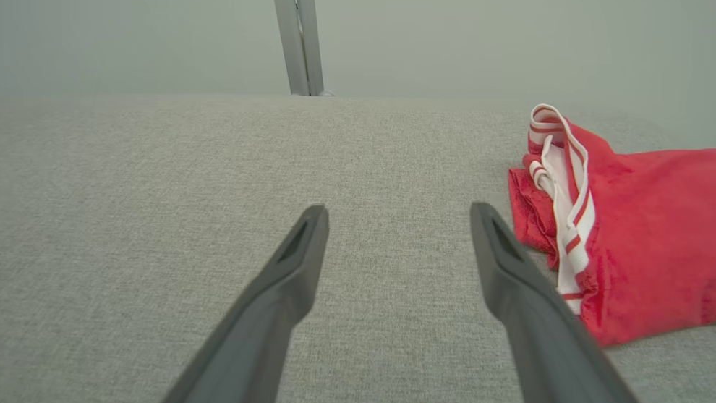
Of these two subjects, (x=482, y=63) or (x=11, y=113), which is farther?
(x=482, y=63)

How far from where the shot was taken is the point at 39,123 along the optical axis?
1.322 ft

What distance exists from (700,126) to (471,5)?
1.877 feet

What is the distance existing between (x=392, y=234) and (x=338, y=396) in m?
0.10

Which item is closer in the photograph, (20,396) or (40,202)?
(20,396)

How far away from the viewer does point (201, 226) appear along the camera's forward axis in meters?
0.25

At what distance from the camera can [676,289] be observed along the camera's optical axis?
0.559 feet

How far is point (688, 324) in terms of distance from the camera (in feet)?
0.56

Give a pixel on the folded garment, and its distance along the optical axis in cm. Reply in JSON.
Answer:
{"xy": [668, 237], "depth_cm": 18.8}

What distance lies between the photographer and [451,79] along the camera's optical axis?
0.72m

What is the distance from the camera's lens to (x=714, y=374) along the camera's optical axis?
0.16 m

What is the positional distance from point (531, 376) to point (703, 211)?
0.22 m

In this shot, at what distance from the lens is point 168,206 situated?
26.8 cm

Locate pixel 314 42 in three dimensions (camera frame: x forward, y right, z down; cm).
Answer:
(71.3, -8.7, -31.9)

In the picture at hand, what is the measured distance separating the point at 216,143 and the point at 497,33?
22.46 inches

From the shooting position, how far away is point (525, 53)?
664 millimetres

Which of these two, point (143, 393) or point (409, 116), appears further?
point (409, 116)

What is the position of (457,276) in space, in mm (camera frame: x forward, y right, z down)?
(210, 59, 45)
